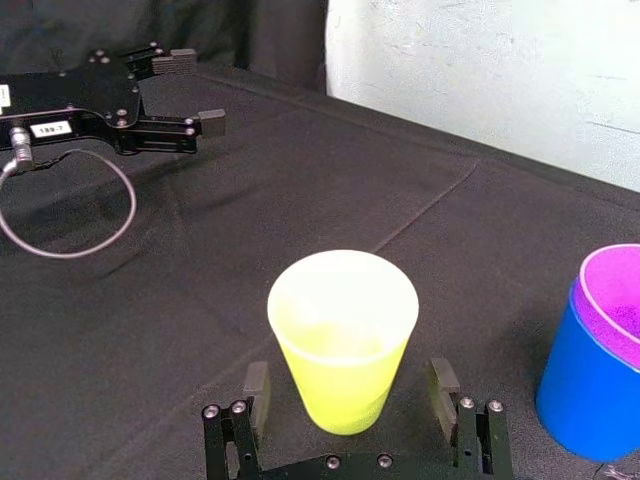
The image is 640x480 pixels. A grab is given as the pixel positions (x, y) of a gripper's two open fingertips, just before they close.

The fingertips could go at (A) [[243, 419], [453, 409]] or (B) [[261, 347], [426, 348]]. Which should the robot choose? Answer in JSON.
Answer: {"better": "B", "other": "slips"}

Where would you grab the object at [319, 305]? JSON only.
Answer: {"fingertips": [[253, 341], [434, 340]]}

